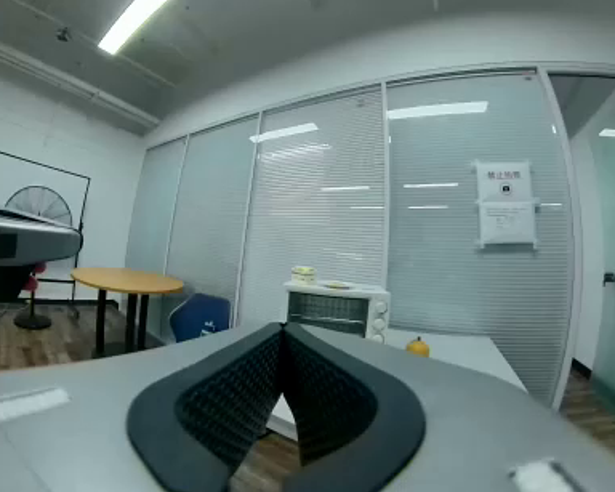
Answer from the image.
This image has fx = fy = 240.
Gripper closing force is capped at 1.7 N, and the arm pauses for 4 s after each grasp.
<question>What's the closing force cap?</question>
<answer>The gripper's closing force is capped at 1.7 N.</answer>
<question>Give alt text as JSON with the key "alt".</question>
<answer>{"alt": "Wide-angle view past a gripper's dark fingers of a room with a white toaster oven, a round table and glass partitions with blinds."}</answer>
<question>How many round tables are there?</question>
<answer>One round table.</answer>
<question>For the spot at pixel (157, 185) and the oven at (338, 306), how much farther from the camera is the first? [cm] Return JSON.</question>
<answer>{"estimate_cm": 142}</answer>
<question>Please report the distance between the lens and the spot at pixel (71, 154). [cm] Return JSON.</question>
<answer>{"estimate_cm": 203}</answer>
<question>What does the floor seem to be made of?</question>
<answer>The floor seems to be made of wood or wood-look planks.</answer>
<question>I want the one farther from the camera, the spot at pixel (228, 154) or the spot at pixel (324, 220). Return JSON.</question>
<answer>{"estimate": "spot at pixel (228, 154)"}</answer>
<question>I want to know how far the oven at (338, 306) is from the spot at pixel (71, 154). [cm] Return JSON.</question>
<answer>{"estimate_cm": 346}</answer>
